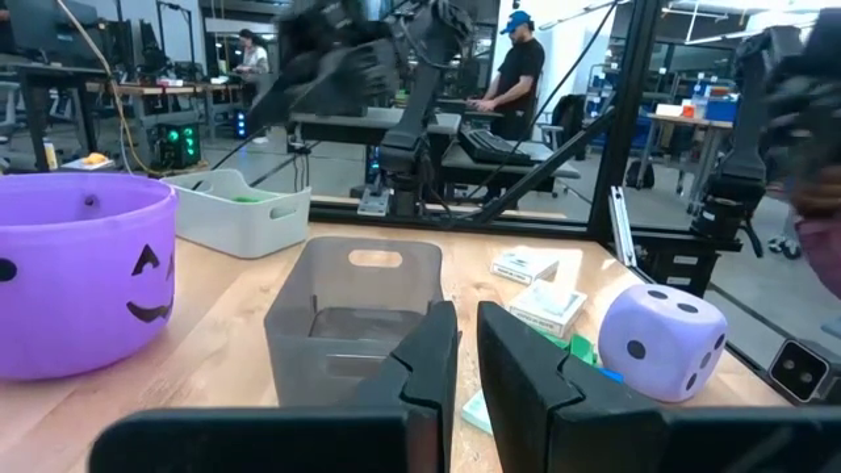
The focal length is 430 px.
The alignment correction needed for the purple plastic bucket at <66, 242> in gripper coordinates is 25.1 centimetres to the left and 4.2 centimetres down.
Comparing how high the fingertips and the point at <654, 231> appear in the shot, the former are lower.
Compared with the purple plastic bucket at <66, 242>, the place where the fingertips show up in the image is lower.
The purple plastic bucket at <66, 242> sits 30.5 centimetres from the gripper's fingertips.
